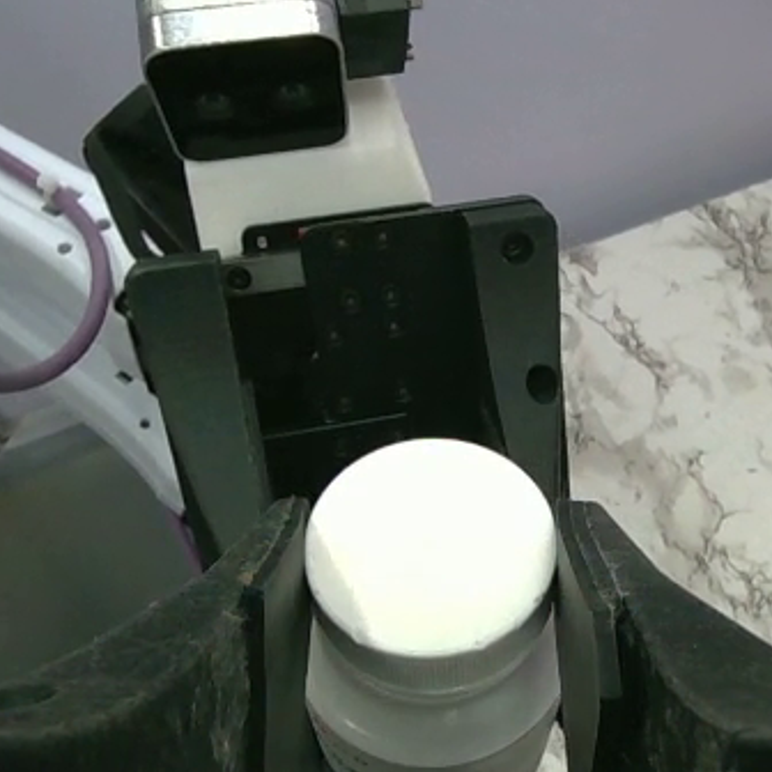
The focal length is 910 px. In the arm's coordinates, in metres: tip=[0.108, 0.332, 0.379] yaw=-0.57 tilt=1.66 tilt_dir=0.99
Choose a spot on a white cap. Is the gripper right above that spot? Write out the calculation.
White cap: pixel (430, 545)
Going straight down, the gripper lands at: (440, 515)
Offset right in the picture ≈ 0.000 m
Offset up in the picture ≈ -0.012 m
Picture right, in the arm's axes = (cos(yaw), sin(yaw)) = (cos(-0.57), sin(-0.57)) = (0.842, -0.540)
Picture up, in the arm's axes = (-sin(yaw), cos(yaw)) = (0.540, 0.842)
Move = offset right × picture right + offset up × picture up = 0.000 × (0.842, -0.540) + (-0.012) × (0.540, 0.842) = (-0.006, -0.010) m
New position = tip + move = (0.108, 0.332) + (-0.006, -0.010) = (0.102, 0.322) m
Length of the move = √((-0.006)² + (-0.010)²) = 0.012 m
Lined up (within 0.02 m)? 0.012 < 0.02, so yes
